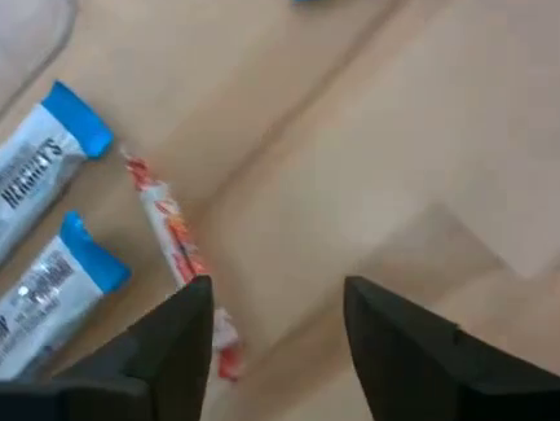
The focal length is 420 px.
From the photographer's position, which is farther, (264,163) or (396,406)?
(264,163)

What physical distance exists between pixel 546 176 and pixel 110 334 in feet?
0.556

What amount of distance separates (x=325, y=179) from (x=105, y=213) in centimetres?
8.6

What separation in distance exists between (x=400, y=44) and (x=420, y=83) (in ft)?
0.053

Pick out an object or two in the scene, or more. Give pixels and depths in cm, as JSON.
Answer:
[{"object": "pinkish stick", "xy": [176, 244], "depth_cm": 15.2}]

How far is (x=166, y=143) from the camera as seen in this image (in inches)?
6.32

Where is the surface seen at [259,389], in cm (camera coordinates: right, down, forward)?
(-0.8, 6.6, 15.4)

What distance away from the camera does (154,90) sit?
0.531 ft

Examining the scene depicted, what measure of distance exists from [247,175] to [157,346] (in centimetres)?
10.0

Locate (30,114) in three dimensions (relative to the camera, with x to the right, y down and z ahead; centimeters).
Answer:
(-9.6, -3.7, 15.3)

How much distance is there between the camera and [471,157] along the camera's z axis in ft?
0.508

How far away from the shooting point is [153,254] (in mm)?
158

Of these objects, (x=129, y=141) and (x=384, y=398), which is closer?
(x=384, y=398)

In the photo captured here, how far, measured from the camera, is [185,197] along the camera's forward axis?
15.9 centimetres

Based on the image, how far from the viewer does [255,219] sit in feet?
0.516

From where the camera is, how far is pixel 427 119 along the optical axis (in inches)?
6.15

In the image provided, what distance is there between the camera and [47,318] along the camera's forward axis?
0.144 m
